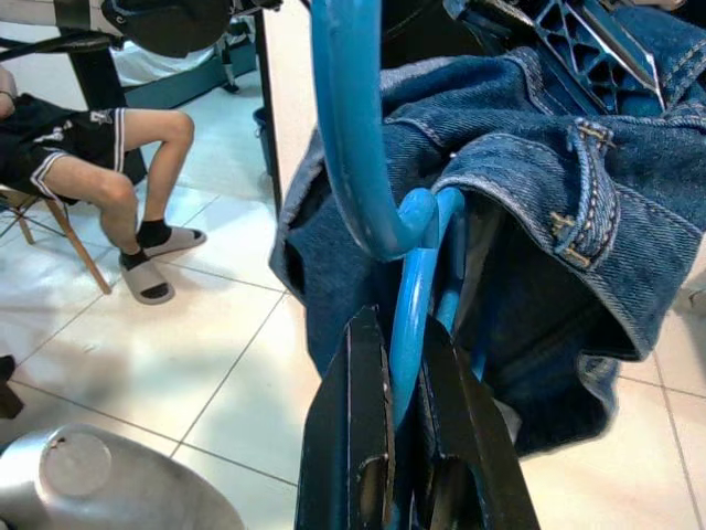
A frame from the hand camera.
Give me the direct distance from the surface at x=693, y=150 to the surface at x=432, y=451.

12.7 cm

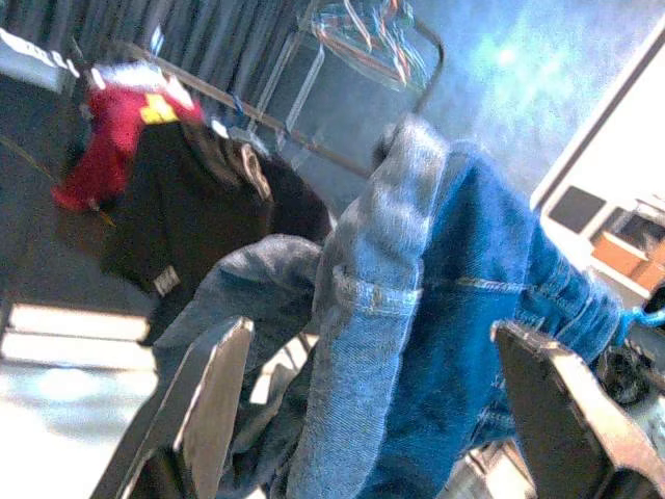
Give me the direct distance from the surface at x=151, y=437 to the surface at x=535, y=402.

7.6 cm

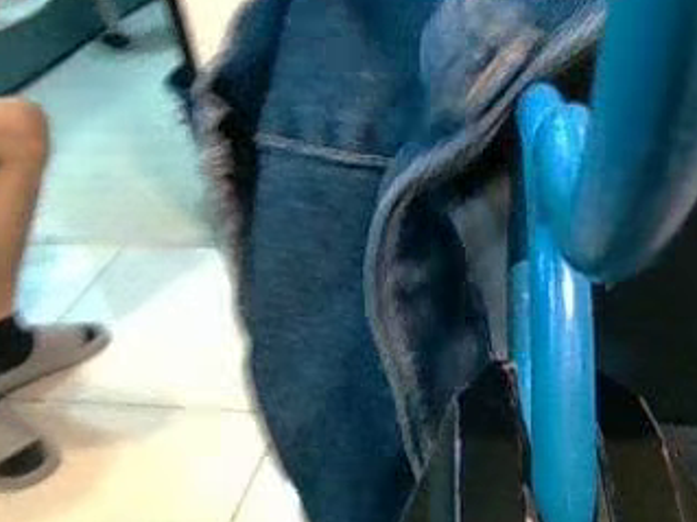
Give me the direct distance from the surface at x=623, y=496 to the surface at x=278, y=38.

19.1 cm

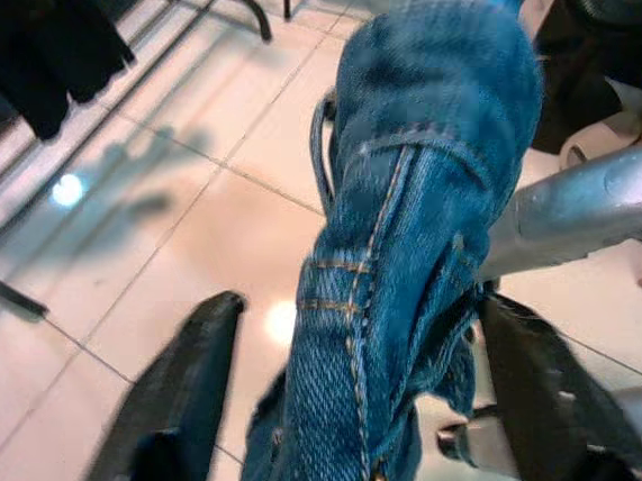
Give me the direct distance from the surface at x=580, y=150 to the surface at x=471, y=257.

105.7 cm

